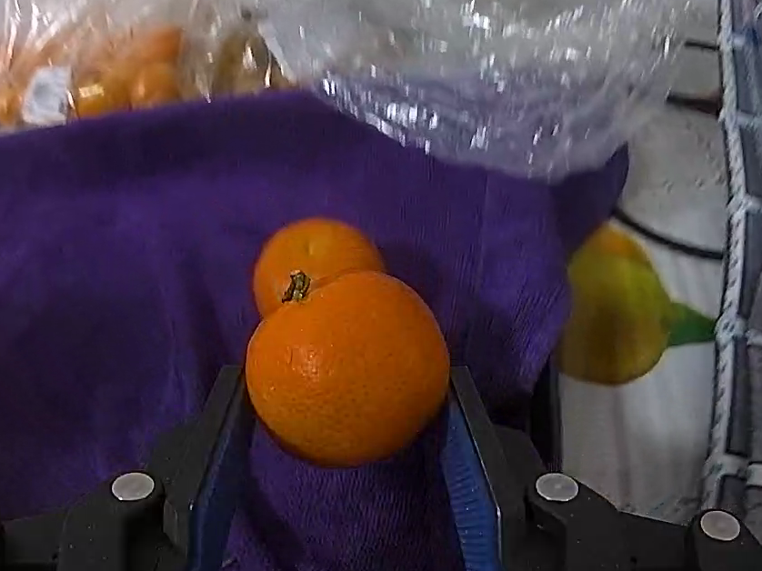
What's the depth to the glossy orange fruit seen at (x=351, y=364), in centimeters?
9.7
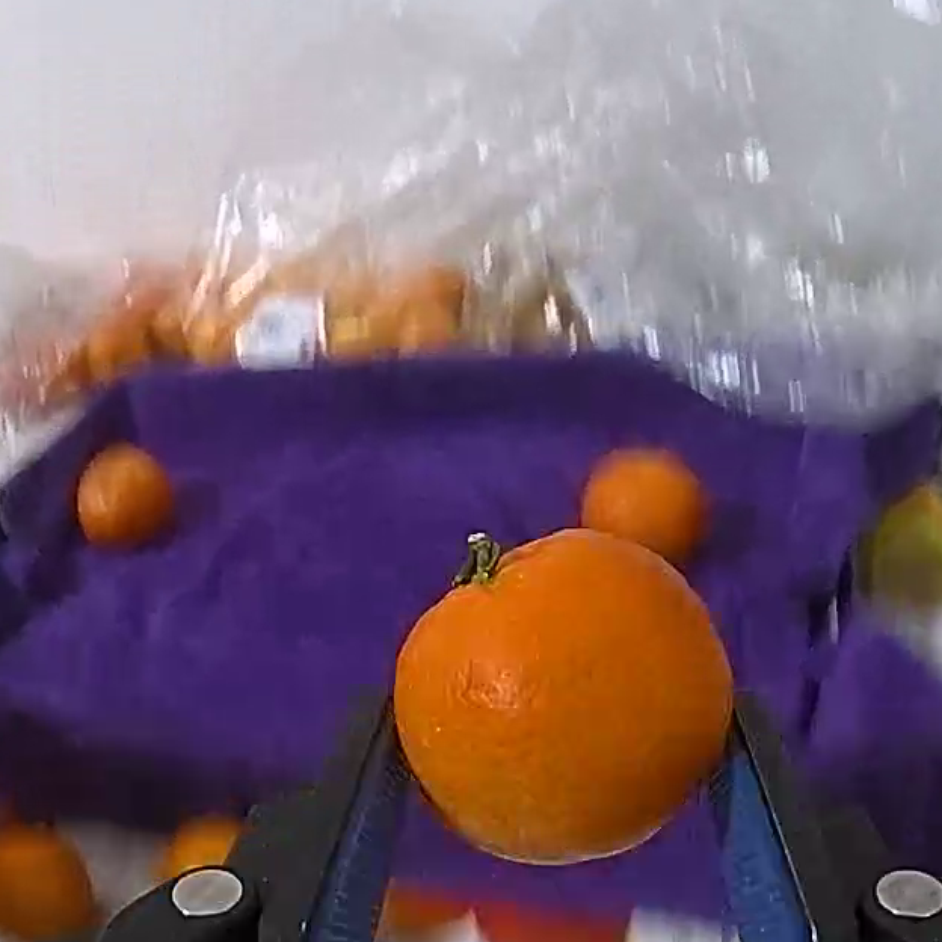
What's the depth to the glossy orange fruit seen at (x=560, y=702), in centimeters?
9.7
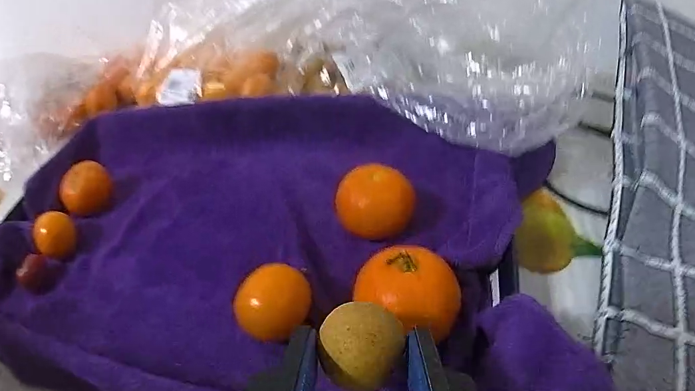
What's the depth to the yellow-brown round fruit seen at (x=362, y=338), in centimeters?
11.0
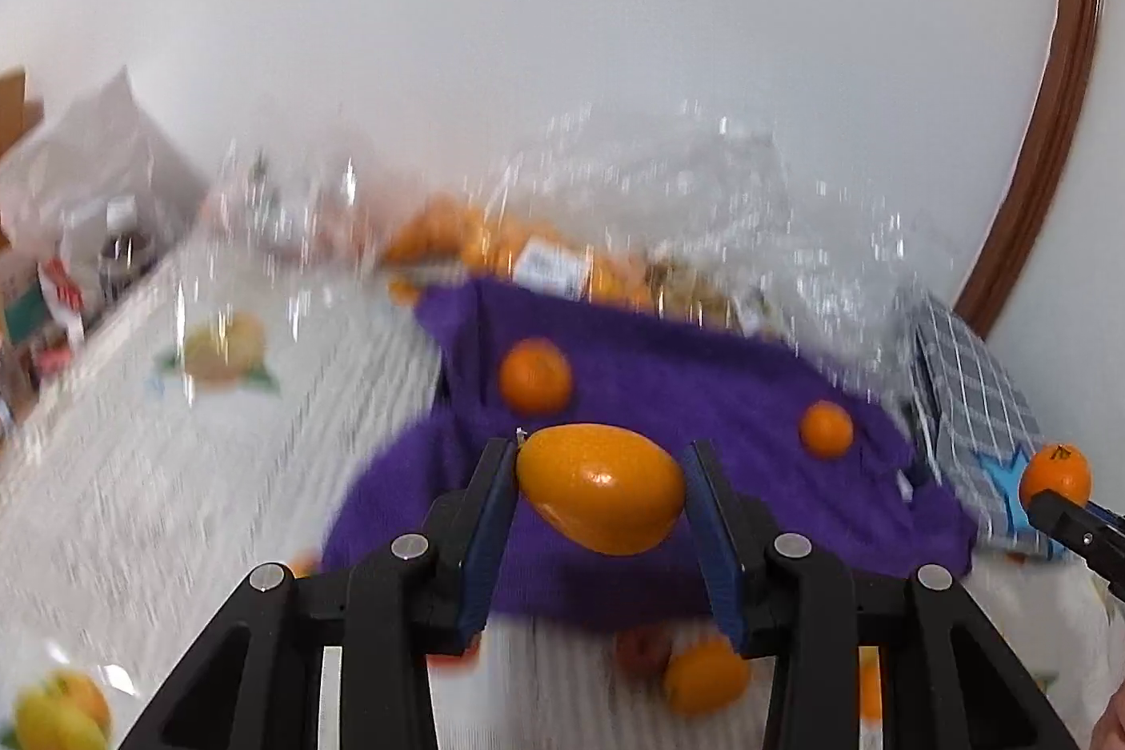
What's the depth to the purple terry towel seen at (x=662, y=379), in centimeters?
35.2
